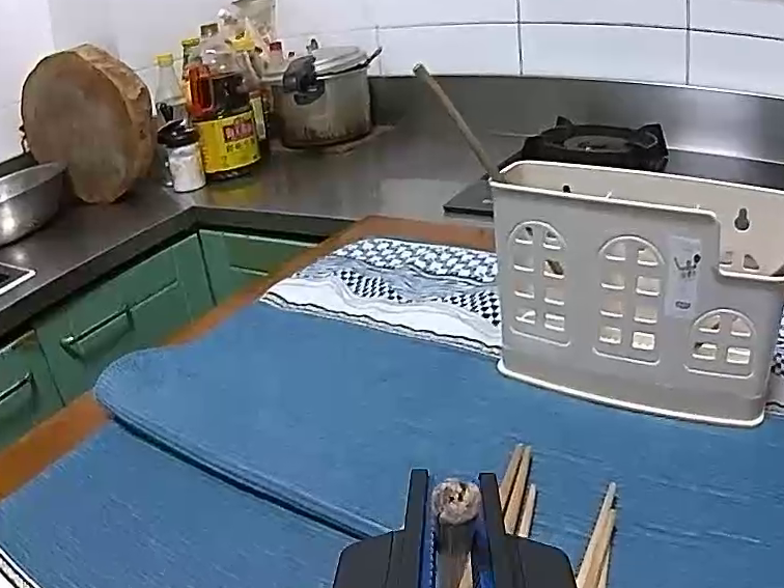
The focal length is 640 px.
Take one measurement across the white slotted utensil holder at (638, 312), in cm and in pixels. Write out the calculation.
Physical size ≈ 15.8 cm
Edges: (624, 408), (659, 172)
Size in the image = √((659 − 624)² + (408 − 172)²) = 239 px
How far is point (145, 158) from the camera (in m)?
1.009
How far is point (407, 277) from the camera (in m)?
0.609
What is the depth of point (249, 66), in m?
1.102
